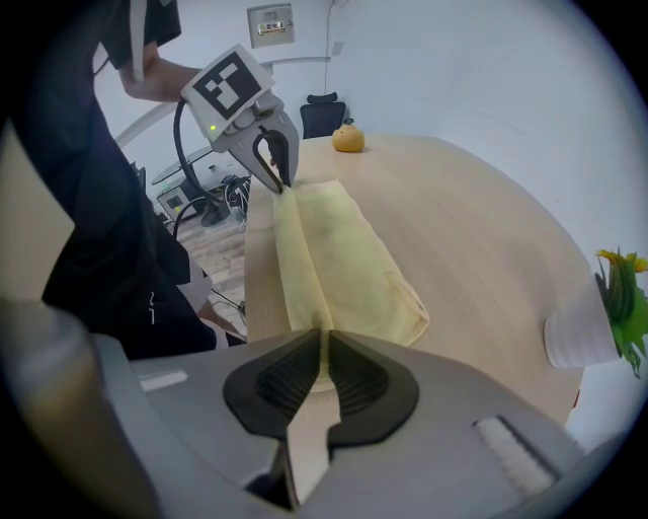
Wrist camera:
Operator: What distance separates the towel at pixel (344, 260) from the camera? (Unit: cm)
Robot: 16.9
Operator: I'd like the distance from the camera to the point at (297, 216). (Unit: cm)
Robot: 20.0
Operator: Now find how far the point at (341, 151) is from the towel at pixel (344, 260). (Unit: cm)
Robot: 39.5
Operator: Looking at this photo, would you say the point at (313, 304) is nearer to the camera than the point at (341, 151)?
Robot: yes
Operator: How far do you reckon the point at (378, 327) is from the point at (297, 216)? (Unit: cm)
Robot: 16.4
Operator: Give the depth of the point at (206, 223) relative to the camera. (Unit: cm)
Robot: 148.8
